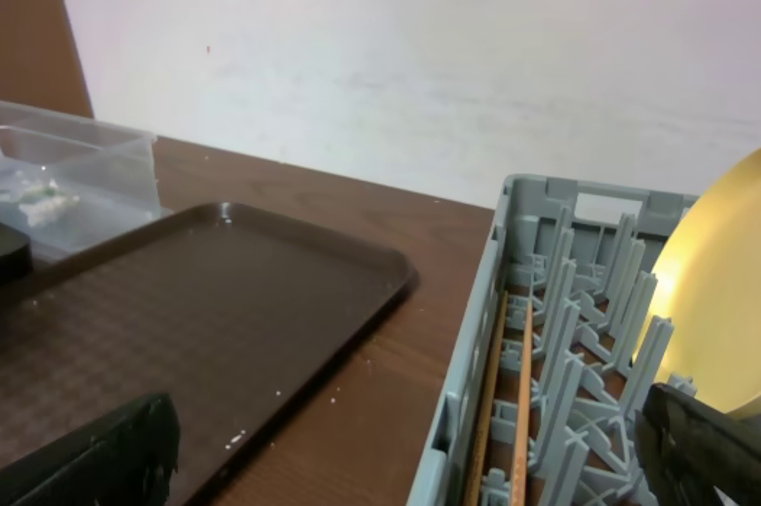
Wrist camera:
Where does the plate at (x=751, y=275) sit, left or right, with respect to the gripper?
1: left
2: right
2
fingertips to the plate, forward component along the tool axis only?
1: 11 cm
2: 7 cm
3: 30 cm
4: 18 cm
4
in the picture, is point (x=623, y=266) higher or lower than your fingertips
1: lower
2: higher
2
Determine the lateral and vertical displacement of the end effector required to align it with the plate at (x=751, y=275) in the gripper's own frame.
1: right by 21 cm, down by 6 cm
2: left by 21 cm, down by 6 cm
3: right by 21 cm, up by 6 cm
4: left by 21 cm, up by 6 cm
1
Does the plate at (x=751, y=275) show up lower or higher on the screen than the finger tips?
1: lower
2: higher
2
